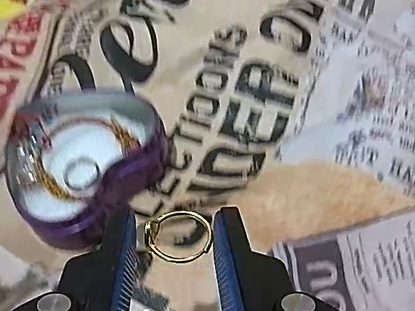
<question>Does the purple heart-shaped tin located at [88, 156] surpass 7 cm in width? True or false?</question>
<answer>True.</answer>
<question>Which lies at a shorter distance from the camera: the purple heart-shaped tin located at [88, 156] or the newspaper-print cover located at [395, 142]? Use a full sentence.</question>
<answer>For the purple heart-shaped tin located at [88, 156] versus the newspaper-print cover located at [395, 142], closer to the camera is the newspaper-print cover.</answer>
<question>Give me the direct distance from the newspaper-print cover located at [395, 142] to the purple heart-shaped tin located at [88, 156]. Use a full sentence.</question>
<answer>The vector from the newspaper-print cover located at [395, 142] to the purple heart-shaped tin located at [88, 156] has a length of 18.1 cm.</answer>
